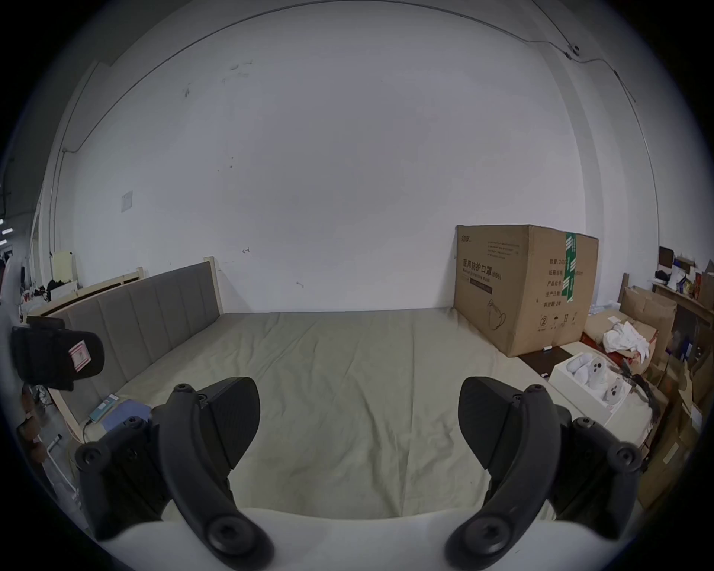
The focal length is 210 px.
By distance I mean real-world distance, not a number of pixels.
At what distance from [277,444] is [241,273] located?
1064 mm

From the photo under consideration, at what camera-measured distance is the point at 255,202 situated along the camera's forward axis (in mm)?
1080

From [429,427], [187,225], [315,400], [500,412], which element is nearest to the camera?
[500,412]

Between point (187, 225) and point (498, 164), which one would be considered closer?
point (498, 164)

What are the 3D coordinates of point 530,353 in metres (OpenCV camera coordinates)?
(0.696, 0.271, 0.634)

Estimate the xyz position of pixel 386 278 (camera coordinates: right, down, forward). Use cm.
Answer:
(16.9, -4.2, 119.2)

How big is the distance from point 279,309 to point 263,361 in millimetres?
558

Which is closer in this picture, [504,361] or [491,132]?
[504,361]

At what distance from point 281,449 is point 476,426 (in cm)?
47.8

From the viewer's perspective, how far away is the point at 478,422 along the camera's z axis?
0.07m

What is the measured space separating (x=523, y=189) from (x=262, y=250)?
169.7 cm

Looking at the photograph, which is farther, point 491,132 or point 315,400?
point 491,132

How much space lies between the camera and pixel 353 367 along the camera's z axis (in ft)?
2.24

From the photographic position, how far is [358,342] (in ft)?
2.79

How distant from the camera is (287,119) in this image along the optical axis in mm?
949

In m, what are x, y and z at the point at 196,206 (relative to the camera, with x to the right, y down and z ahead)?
(-1.060, -0.525, 1.068)

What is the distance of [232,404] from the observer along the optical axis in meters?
0.07

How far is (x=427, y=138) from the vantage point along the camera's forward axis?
975 millimetres

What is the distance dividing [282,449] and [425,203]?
1226mm

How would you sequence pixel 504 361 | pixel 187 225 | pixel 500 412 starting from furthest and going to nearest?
pixel 187 225 > pixel 504 361 > pixel 500 412

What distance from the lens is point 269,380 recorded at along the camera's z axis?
60.3cm

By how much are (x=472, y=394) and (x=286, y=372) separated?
0.69 m

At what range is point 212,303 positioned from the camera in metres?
1.11
